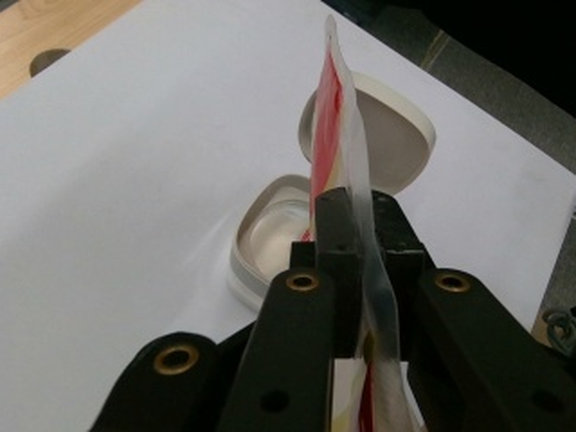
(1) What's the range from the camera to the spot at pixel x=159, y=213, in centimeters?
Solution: 33.5 centimetres
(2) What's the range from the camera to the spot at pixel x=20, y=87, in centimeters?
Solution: 35.7 centimetres
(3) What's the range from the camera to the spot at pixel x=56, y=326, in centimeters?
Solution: 29.3 centimetres
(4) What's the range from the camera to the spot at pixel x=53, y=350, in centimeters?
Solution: 28.7 centimetres
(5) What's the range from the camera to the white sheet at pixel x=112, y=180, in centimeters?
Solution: 33.8 centimetres
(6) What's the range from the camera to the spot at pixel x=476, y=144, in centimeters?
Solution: 41.0 centimetres
